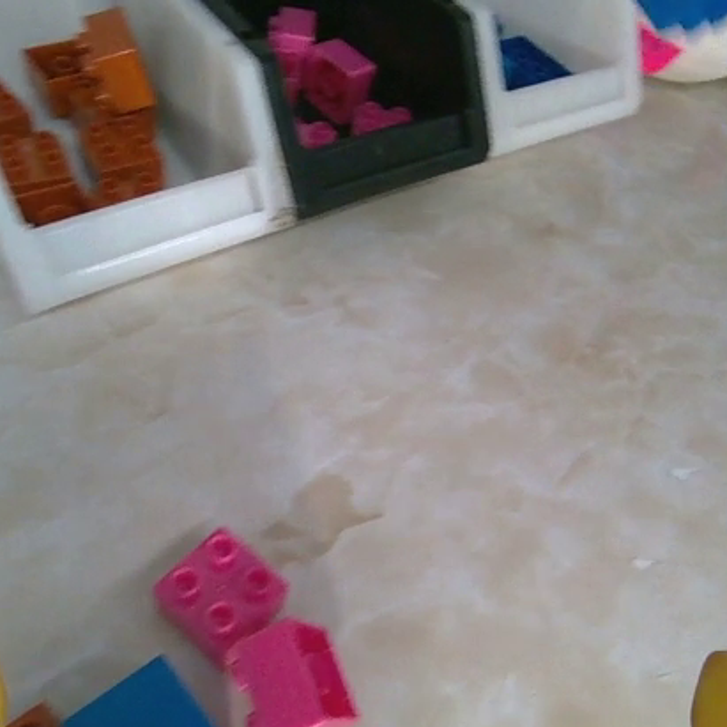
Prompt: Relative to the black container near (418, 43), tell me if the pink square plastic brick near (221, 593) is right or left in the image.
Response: Left

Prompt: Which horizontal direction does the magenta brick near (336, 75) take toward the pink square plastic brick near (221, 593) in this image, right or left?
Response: Left

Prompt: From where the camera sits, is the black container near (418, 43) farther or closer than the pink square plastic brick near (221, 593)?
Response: Farther

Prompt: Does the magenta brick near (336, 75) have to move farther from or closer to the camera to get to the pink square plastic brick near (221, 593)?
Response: Closer

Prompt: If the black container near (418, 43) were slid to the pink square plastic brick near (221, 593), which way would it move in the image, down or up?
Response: Down

